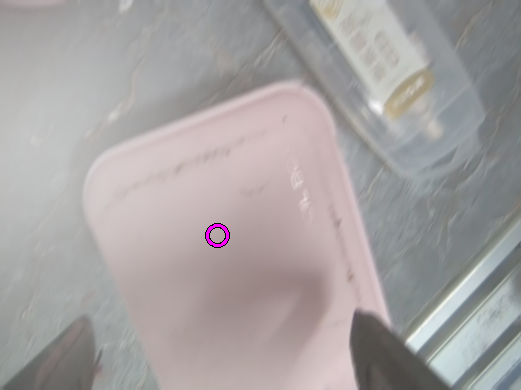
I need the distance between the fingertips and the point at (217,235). 0.031 metres
